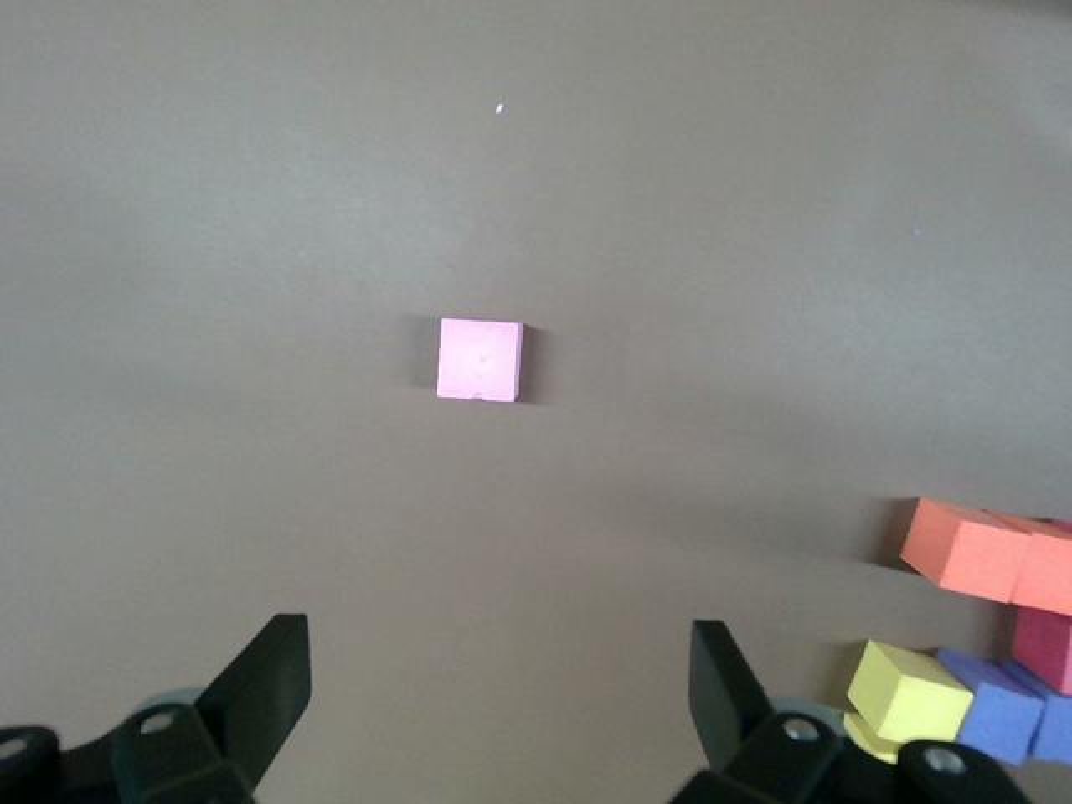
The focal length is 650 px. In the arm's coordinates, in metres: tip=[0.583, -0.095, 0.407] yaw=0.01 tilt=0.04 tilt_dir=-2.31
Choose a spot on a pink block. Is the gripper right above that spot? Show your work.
Pink block: at (478, 350)
Going straight down, the gripper lands at: (542, 425)
Error right in the picture ≈ -0.047 m
Error up in the picture ≈ 0.068 m
Picture right, in the arm's axes = (cos(yaw), sin(yaw)) = (cos(0.01), sin(0.01)) = (1.000, 0.010)
Picture up, in the arm's axes = (-sin(yaw), cos(yaw)) = (-0.010, 1.000)
Move = error right × picture right + error up × picture up = -0.047 × (1.000, 0.010) + 0.068 × (-0.010, 1.000) = (-0.048, 0.068) m
Goal = tip + move = (0.583, -0.095) + (-0.048, 0.068) = (0.535, -0.027) m
Distance to move = √((-0.048)² + 0.068²) = 0.083 m
Lined up (within 0.02 m)? 0.083 ≥ 0.02, so no
